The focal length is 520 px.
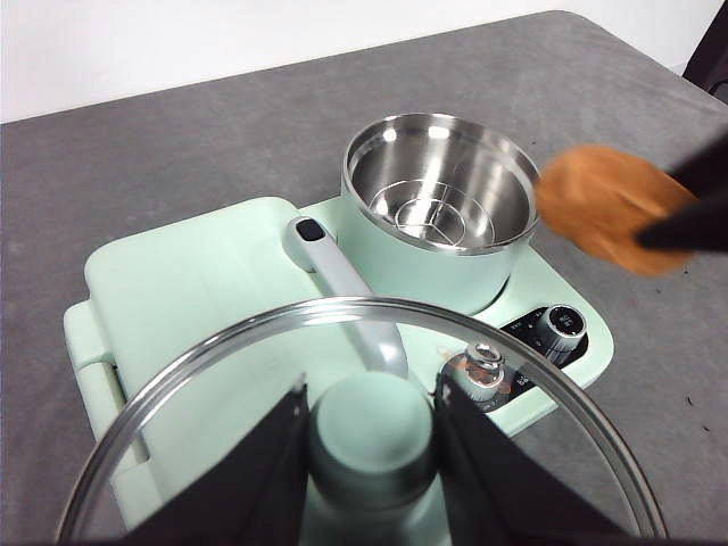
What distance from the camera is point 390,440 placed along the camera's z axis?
0.105 meters

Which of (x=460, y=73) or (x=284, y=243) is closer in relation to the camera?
(x=284, y=243)

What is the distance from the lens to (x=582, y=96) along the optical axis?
2.497 feet

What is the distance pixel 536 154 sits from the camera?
0.661 meters

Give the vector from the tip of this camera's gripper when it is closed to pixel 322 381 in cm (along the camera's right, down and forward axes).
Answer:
(-3.3, 3.9, 20.6)

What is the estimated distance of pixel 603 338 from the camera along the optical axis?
0.421 m

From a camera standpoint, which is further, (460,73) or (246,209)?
(460,73)

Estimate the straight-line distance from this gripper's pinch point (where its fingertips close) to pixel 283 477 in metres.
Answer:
0.035

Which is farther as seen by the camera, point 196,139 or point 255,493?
point 196,139

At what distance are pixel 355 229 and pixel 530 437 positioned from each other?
219mm

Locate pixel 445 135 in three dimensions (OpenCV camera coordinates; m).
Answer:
(0.063, -0.119, 0.448)

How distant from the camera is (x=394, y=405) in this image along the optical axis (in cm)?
11.2

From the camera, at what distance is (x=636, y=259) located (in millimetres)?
238

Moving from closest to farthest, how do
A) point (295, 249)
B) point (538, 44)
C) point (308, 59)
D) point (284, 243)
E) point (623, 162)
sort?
point (623, 162) < point (295, 249) < point (284, 243) < point (308, 59) < point (538, 44)

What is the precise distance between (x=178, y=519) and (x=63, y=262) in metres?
0.481

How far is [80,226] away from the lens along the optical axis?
19.88 inches

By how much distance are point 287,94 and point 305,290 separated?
394mm

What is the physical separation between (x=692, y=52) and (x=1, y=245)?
1.588 m

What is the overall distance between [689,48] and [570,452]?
1.361 metres

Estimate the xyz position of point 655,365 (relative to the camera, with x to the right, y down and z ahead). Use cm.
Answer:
(26.0, 8.5, 47.7)

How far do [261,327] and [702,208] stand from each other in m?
0.177

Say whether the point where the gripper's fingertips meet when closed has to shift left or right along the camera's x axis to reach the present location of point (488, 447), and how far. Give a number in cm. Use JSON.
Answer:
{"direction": "right", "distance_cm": 1.9}

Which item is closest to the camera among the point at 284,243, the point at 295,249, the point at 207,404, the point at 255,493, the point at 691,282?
the point at 255,493

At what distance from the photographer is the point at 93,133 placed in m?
0.593

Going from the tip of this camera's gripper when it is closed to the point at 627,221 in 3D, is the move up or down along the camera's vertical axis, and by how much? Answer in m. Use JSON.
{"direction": "up", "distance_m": 0.053}

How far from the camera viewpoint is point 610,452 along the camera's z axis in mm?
155

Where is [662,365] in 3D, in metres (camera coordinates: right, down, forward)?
(0.267, 0.085, 0.478)
